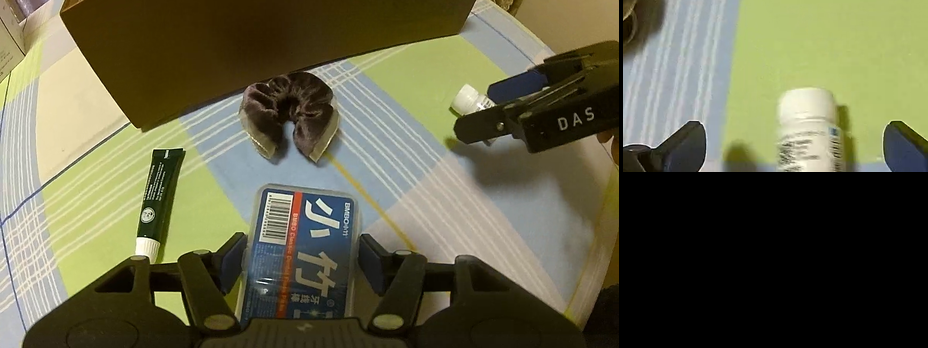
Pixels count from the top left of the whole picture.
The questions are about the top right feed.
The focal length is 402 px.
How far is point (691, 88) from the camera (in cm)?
20.3
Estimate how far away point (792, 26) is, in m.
0.210
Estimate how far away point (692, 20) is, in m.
0.225
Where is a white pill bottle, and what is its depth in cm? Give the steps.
Pixel: (811, 149)
Edge pixels: (777, 147), (845, 147)
Size in the image = 845 − 777 = 68 px
Physical size ≈ 2.5 cm
Distance from the camera = focal length × physical size / size in the image = 402 × 2.5 / 68 = 14.8 cm
